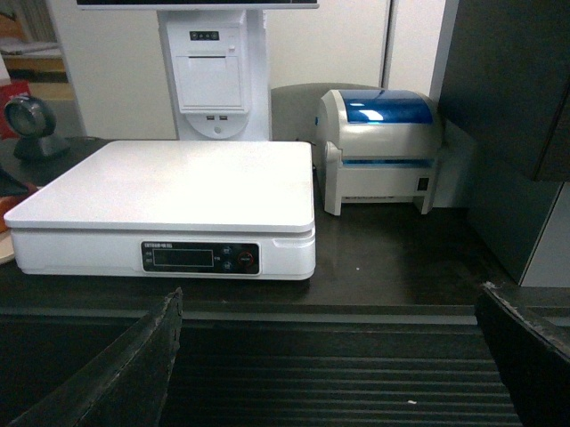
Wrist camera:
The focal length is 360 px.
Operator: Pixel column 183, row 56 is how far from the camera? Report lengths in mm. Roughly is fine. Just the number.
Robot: 591
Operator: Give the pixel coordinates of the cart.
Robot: Not in frame
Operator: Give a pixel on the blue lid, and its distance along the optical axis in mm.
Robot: column 390, row 110, 521 millimeters
